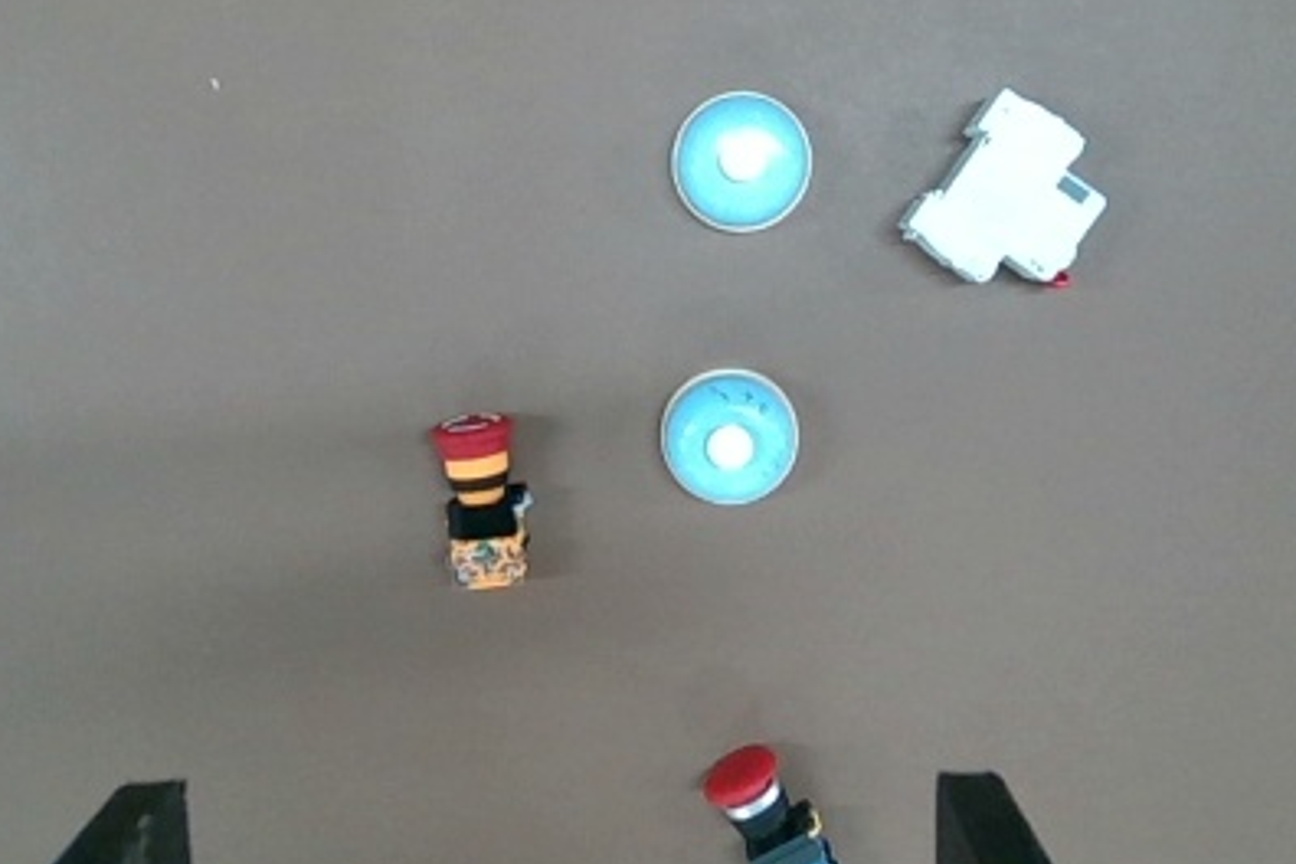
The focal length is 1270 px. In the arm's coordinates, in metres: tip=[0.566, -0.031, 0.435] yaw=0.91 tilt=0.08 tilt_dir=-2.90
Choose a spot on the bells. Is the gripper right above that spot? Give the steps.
Bells: pixel (728, 436)
Going straight down, the gripper lands at: (675, 410)
Gap right in the picture: about 0.024 m
Gap up in the picture: about -0.010 m
Picture right, in the arm's axes = (cos(yaw), sin(yaw)) = (cos(0.91), sin(0.91)) = (0.614, 0.790)
Picture up, in the arm's axes = (-sin(yaw), cos(yaw)) = (-0.790, 0.614)
Move = gap right * picture right + gap up * picture up = 0.024 * (0.614, 0.790) + (-0.010) * (-0.790, 0.614) = (0.023, 0.013) m
Goal = tip + move = (0.566, -0.031) + (0.023, 0.013) = (0.589, -0.018) m
Length of the move = sqrt(0.023^2 + 0.013^2) = 0.026 m
Lined up (within 0.02 m)? 0.026 >= 0.02, so no
